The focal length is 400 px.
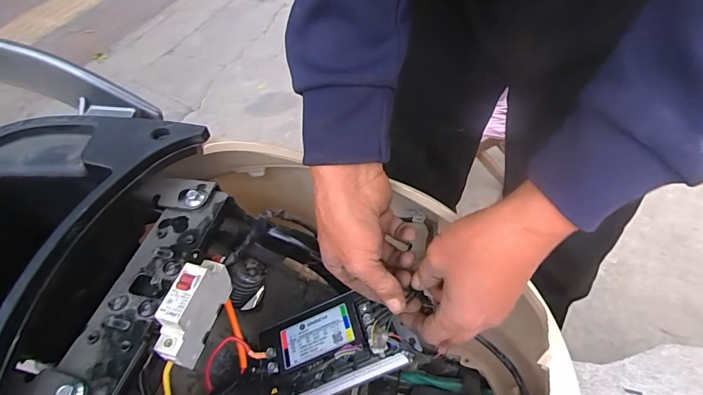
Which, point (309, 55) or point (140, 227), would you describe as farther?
point (140, 227)

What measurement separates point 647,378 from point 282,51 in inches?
77.47

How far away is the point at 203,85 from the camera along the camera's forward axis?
5.790 feet

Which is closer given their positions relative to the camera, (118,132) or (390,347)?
(118,132)

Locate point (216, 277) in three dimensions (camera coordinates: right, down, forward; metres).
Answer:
(-0.109, 0.065, 0.317)

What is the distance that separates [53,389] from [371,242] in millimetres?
228

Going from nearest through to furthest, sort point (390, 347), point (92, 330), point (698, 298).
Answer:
point (92, 330)
point (390, 347)
point (698, 298)

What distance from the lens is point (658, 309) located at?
915mm

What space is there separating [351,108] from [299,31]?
0.220 ft

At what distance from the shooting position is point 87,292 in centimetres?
31.2

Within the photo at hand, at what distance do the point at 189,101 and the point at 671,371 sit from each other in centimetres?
169.7

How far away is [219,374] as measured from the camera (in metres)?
0.414

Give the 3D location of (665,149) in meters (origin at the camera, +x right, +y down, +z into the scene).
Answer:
(0.166, -0.025, 0.213)

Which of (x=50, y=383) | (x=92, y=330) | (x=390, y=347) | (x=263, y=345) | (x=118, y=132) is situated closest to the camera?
(x=50, y=383)

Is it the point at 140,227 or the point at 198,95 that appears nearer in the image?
the point at 140,227

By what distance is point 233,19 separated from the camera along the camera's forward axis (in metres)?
2.136

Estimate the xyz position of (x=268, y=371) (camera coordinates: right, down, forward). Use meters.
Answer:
(-0.084, 0.176, 0.395)

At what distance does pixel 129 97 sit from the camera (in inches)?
14.79

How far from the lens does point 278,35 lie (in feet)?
6.981

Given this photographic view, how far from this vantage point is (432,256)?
300 millimetres

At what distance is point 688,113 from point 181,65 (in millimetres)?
2057

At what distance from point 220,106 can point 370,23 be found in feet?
4.854

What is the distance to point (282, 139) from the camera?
59.47 inches
